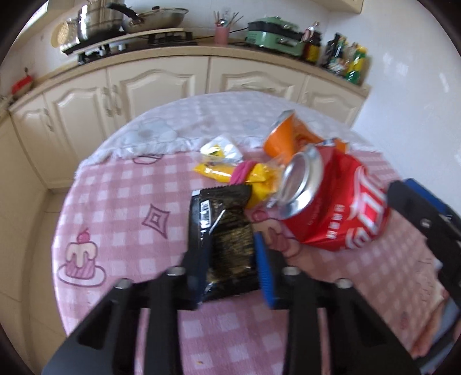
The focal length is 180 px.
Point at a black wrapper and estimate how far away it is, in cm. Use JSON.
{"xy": [225, 230], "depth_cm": 12.0}
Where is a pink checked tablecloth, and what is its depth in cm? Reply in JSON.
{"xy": [109, 202], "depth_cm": 13.7}
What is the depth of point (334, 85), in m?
0.620
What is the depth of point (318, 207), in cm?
12.4
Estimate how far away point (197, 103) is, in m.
0.283
